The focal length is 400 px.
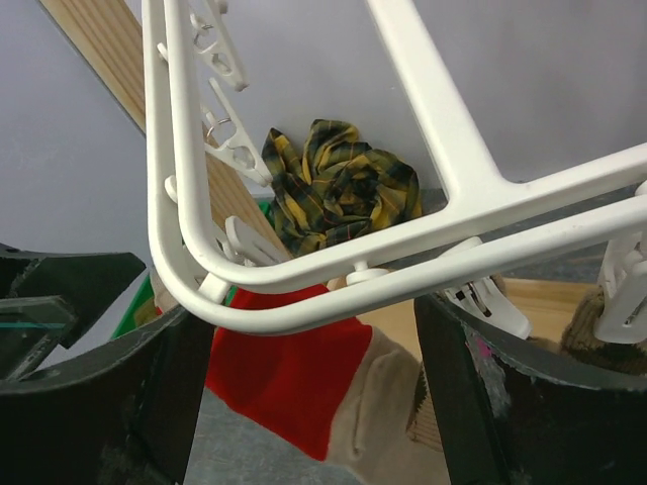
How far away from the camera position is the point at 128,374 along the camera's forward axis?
80mm

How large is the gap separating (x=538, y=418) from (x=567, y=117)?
648 millimetres

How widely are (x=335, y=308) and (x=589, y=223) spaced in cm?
6.3

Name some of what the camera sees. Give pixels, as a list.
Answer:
- hanger (430, 101)

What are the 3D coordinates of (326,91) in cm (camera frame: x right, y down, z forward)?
(0.8, -27.3, 70.6)

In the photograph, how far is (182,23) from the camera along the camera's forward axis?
6.52 inches

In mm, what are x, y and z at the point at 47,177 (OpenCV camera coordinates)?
(-544, -131, 774)

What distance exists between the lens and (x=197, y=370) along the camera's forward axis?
0.12m

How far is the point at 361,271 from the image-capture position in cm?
10.3

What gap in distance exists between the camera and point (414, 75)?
127 millimetres

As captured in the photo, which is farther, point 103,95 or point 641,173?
point 103,95

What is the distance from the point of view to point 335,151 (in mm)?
705

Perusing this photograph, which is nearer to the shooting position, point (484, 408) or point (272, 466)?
point (484, 408)

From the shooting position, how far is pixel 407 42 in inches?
5.26

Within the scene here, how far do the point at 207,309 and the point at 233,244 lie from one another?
0.03 metres

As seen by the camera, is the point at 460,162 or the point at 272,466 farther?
the point at 272,466

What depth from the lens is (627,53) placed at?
49.8 cm
